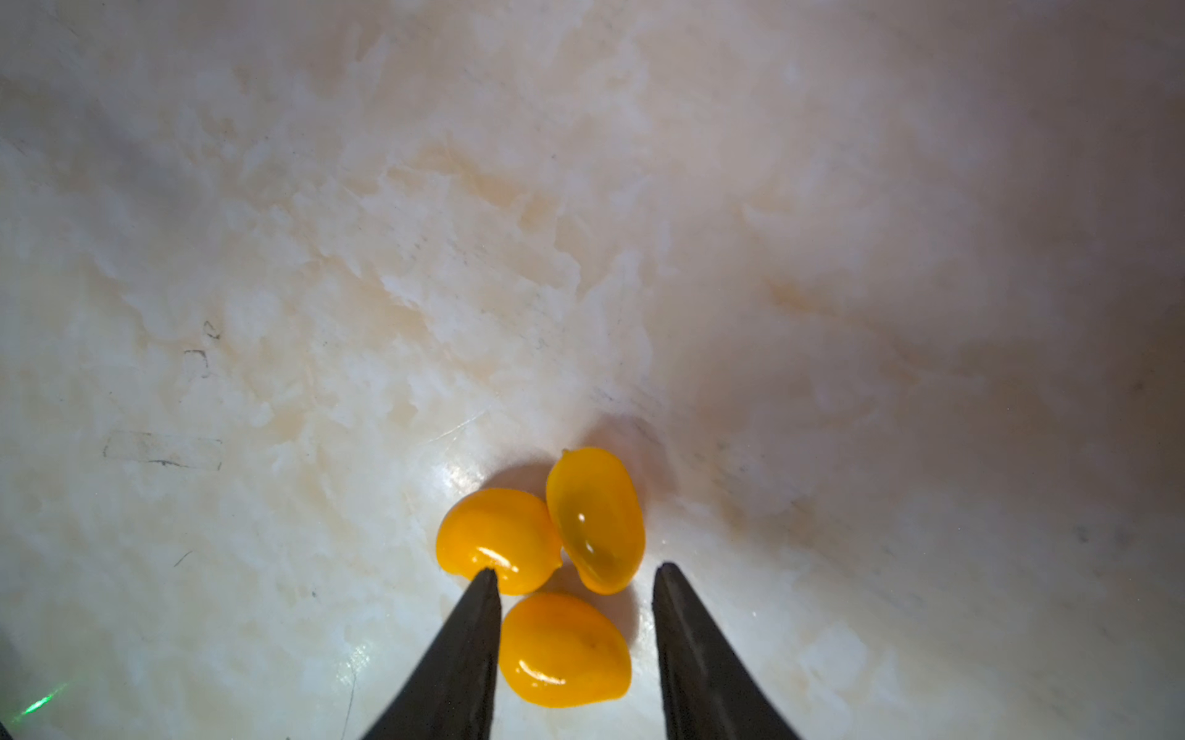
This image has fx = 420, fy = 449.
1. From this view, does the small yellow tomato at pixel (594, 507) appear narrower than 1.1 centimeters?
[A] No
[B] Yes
A
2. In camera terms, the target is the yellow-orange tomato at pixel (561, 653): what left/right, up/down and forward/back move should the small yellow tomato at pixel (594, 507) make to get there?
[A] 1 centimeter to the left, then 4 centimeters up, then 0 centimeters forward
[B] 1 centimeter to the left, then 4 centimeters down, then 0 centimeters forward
B
